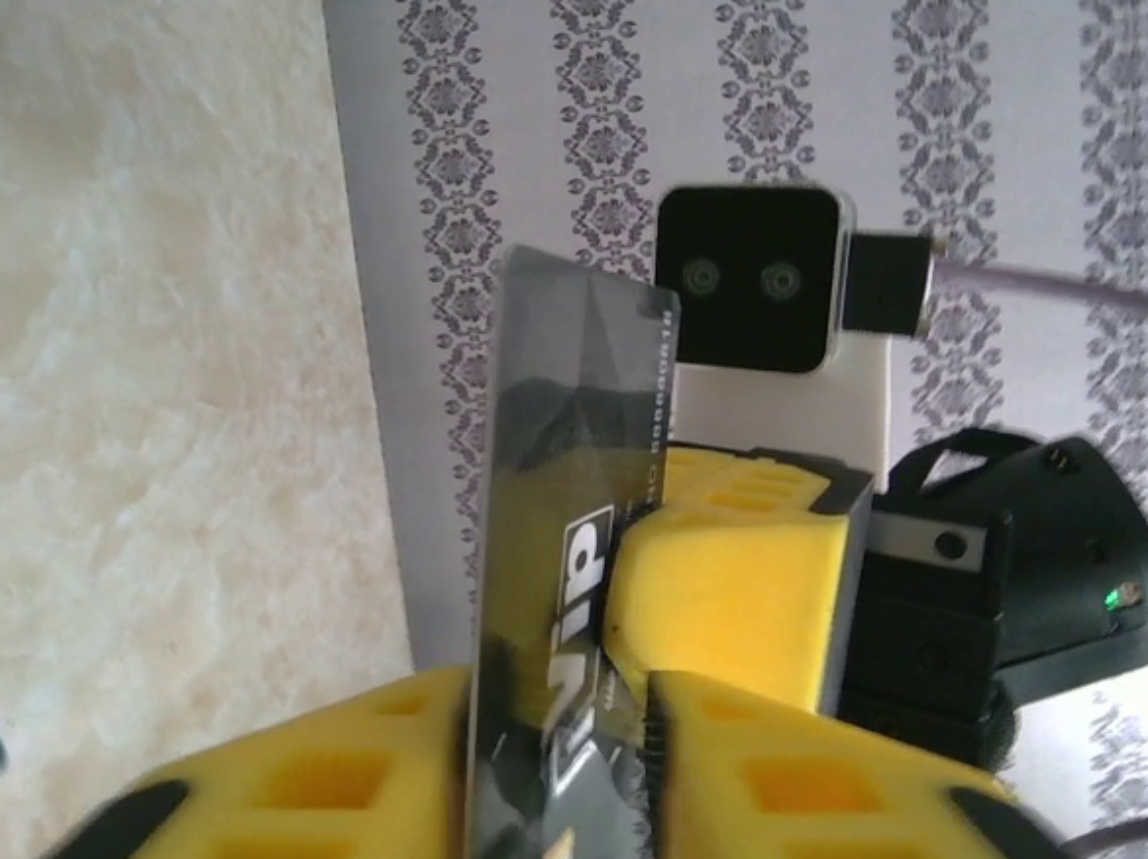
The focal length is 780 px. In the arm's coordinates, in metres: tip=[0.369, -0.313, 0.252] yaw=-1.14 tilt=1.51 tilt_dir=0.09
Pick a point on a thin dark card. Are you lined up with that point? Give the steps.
Thin dark card: pixel (583, 338)
Where the gripper would land, going straight down: (566, 705)
Error right in the picture ≈ -0.040 m, ignoring height (the point only appears right of the landing spot because of the viewpoint)
Error up in the picture ≈ 0.021 m
Picture right, in the arm's axes = (cos(yaw), sin(yaw)) = (cos(-1.14), sin(-1.14)) = (0.418, -0.909)
Picture up, in the arm's axes = (-sin(yaw), cos(yaw)) = (0.909, 0.418)
Move = error right × picture right + error up × picture up = -0.040 × (0.418, -0.909) + 0.021 × (0.909, 0.418) = (0.002, 0.045) m
Target = tip + move = (0.369, -0.313) + (0.002, 0.045) = (0.371, -0.268) m
Distance to move = √(0.002² + 0.045²) = 0.045 m
Lined up (within 0.02 m)? 0.045 ≥ 0.02, so no
